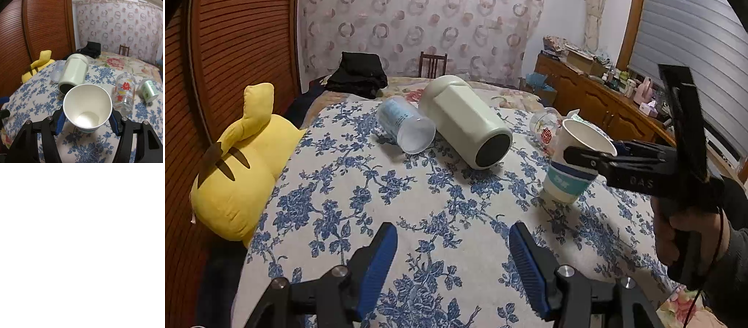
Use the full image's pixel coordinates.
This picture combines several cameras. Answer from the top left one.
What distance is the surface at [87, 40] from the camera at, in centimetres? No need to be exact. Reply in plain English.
The surface at [87, 40] sits 191 centimetres from the camera.
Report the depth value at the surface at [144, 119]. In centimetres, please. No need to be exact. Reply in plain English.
The surface at [144, 119] lies at roughly 13 centimetres from the camera.
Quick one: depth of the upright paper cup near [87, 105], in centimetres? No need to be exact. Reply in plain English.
In this image, the depth of the upright paper cup near [87, 105] is roughly 14 centimetres.
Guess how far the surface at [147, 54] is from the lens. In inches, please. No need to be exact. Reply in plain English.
Seen from the camera, the surface at [147, 54] lies at a depth of 50 inches.
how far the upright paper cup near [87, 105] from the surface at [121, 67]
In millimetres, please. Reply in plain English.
Measured point to point, the upright paper cup near [87, 105] and the surface at [121, 67] are 909 millimetres apart.
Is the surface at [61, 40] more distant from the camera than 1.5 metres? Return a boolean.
False
